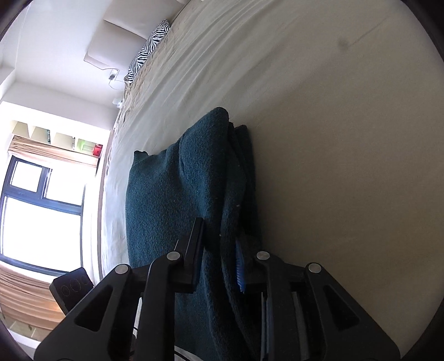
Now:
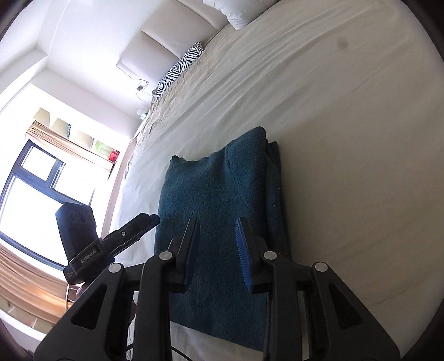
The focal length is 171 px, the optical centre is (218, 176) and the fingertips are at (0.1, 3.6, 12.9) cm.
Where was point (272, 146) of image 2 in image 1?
[238, 132]
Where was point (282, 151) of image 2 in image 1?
[253, 137]
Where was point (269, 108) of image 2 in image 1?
[234, 80]
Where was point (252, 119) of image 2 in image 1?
[215, 96]
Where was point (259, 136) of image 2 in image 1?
[216, 122]
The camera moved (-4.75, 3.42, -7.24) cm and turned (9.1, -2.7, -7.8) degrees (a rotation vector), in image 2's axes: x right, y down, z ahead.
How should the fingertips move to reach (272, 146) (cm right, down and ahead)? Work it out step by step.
Same point in image 1: (238, 132)
Lens distortion: too large to triangulate
Depth ≈ 24.3 cm
Right of the camera ≈ 8.0 cm
Down from the camera ≈ -4.5 cm
Offset = (right, down, depth) - fingertips = (8.0, -4.5, 24.3) - (0.1, 3.6, 12.9) = (7.9, -8.1, 11.4) cm
Would closing now pinch that exact spot? no
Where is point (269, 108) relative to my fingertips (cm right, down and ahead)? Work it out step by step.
Same point in image 1: (234, 80)
Lens distortion: too large to triangulate
Depth ≈ 30.5 cm
Right of the camera ≈ 10.0 cm
Down from the camera ≈ -13.3 cm
Offset = (right, down, depth) - fingertips = (10.0, -13.3, 30.5) - (0.1, 3.6, 12.9) = (9.9, -16.9, 17.6) cm
Would closing now pinch that exact spot? no
